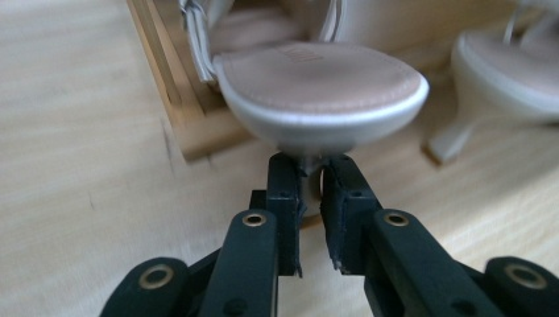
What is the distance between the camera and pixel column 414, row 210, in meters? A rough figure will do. Estimated at 0.15 meters.
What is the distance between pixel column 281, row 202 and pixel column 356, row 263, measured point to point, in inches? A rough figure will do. ~1 inch
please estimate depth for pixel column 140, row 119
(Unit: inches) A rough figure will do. Estimated at 7 inches.
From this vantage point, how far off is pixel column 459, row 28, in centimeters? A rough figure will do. The camera is 24 centimeters from pixel column 459, row 28.
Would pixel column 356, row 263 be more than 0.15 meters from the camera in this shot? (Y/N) N
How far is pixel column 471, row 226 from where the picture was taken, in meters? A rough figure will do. 0.15 meters.
